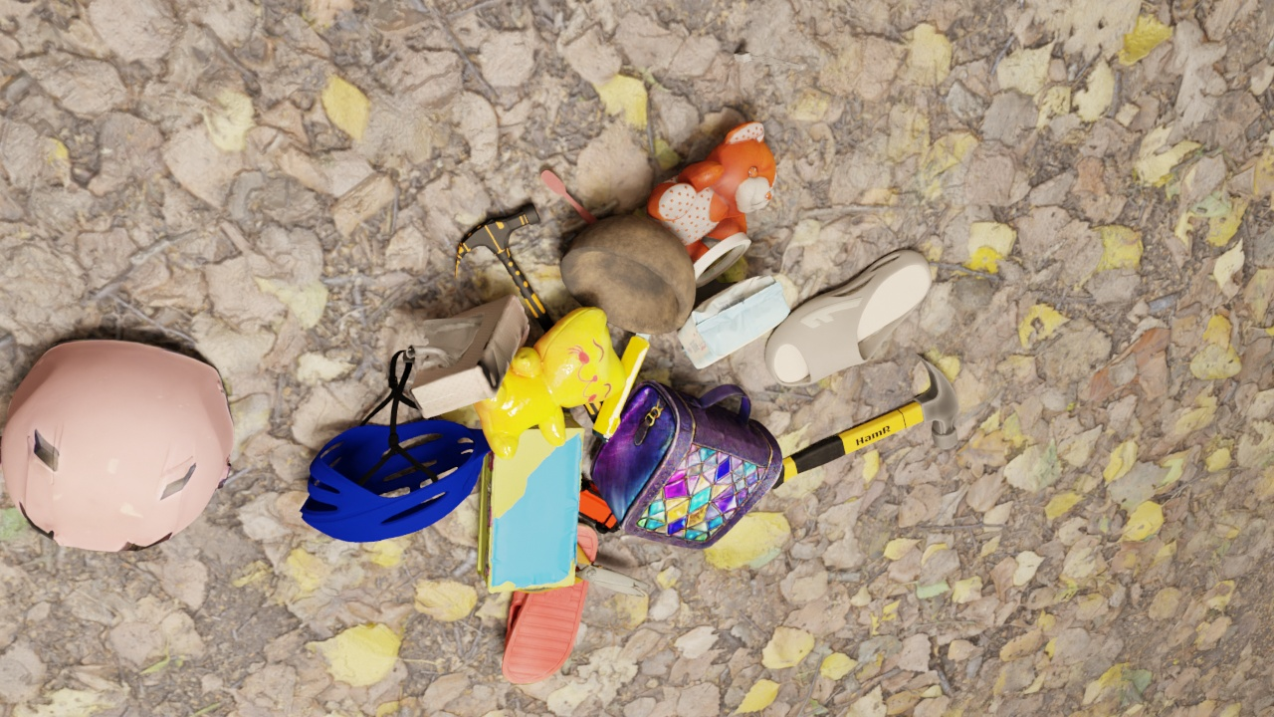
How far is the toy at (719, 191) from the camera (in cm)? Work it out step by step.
Endpoints: (648, 215), (764, 127)
Actual span: about 17.4 cm
Span in the image = sqrt((764 - 648)^2 + (215 - 127)^2) = 146 px
Focal length: about 910 px
Depth = focal length * actual span / span in the image = 910 * 17.4 / 146 = 108.5 cm
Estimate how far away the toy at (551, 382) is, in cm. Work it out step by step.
Endpoints: (482, 429), (615, 351)
Actual span: about 18.4 cm
Span in the image = sqrt((615 - 482)^2 + (429 - 351)^2) = 154 px
Depth = focal length * actual span / span in the image = 910 * 18.4 / 154 = 108.7 cm
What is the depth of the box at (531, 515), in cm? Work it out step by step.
Endpoints: (534, 427), (526, 591)
Actual span: about 21.1 cm
Span in the image = sqrt((534 - 526)^2 + (591 - 427)^2) = 164 px
Depth = focal length * actual span / span in the image = 910 * 21.1 / 164 = 117.1 cm
